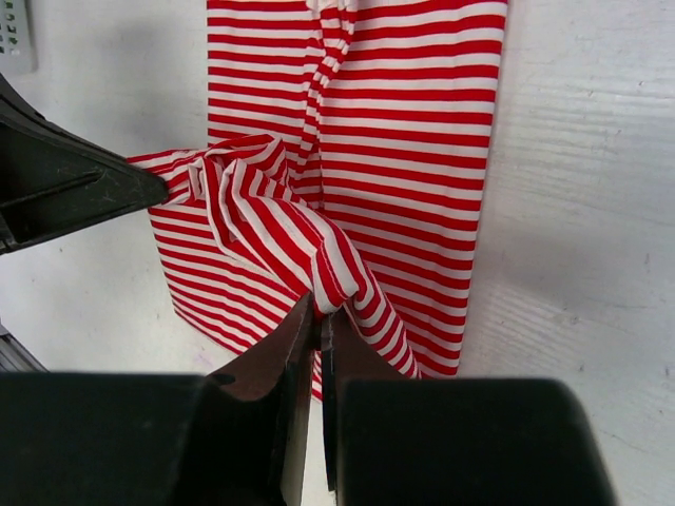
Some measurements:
point <620, 483> observed depth ... 18.3cm
nearest pick (point <39, 288>, point <432, 185>) ... Point <432, 185>
nearest pick (point <36, 59>, point <72, 472>) ... Point <72, 472>
more distant of point <573, 110> / point <47, 150> ... Point <47, 150>
